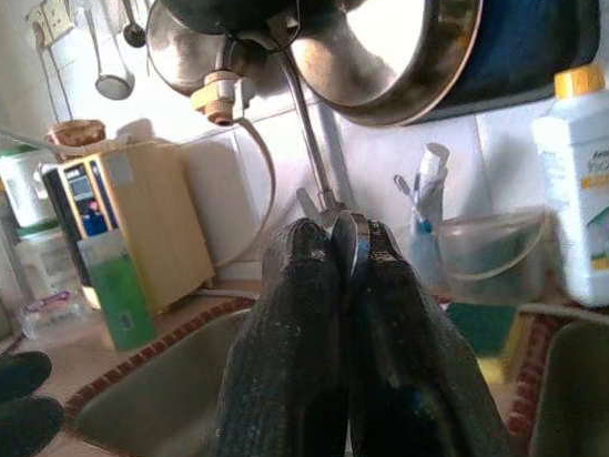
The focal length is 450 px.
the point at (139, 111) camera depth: 84.2 centimetres
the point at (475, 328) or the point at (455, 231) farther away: the point at (455, 231)
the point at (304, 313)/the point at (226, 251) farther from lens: the point at (226, 251)
